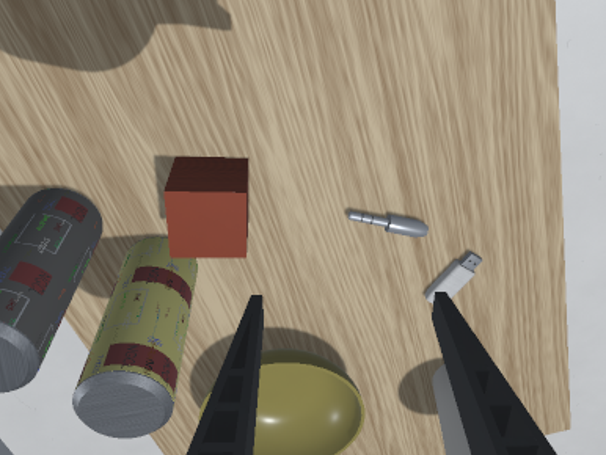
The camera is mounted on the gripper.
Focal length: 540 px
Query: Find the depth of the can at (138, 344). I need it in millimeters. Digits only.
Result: 301
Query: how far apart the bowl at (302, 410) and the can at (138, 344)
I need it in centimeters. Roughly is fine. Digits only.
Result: 24
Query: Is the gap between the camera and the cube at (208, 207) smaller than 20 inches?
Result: yes
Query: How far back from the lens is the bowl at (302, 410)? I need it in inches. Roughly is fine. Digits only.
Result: 20
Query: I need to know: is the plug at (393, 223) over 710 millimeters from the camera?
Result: no
